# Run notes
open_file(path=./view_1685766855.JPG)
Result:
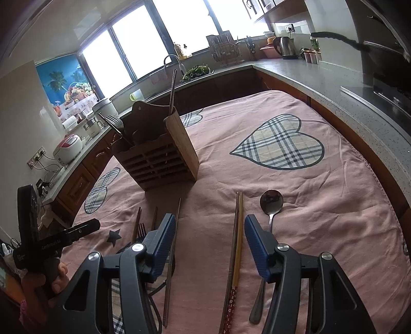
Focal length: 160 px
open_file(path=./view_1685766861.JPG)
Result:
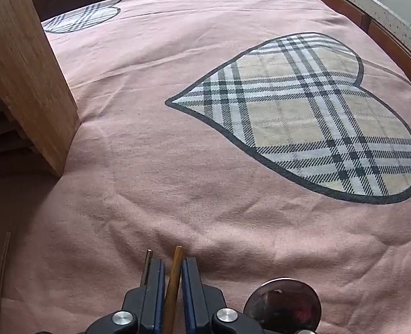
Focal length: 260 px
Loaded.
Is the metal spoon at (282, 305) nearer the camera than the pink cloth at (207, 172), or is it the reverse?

the metal spoon

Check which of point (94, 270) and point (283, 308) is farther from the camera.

point (94, 270)

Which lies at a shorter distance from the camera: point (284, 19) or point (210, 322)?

point (210, 322)

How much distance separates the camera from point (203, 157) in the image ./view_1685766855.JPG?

about 37.6 cm

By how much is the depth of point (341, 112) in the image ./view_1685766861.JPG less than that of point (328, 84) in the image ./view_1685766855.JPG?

17.7 cm

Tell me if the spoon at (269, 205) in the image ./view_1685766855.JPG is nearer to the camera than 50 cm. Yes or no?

yes

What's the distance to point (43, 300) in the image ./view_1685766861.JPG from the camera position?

about 10.7 cm

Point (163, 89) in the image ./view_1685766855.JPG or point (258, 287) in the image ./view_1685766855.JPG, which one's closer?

point (258, 287) in the image ./view_1685766855.JPG

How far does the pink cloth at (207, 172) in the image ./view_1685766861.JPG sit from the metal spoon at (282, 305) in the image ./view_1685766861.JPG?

about 8.6 cm

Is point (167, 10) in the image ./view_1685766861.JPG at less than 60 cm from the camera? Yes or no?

yes

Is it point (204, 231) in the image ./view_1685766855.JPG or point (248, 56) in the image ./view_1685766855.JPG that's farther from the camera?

point (248, 56) in the image ./view_1685766855.JPG

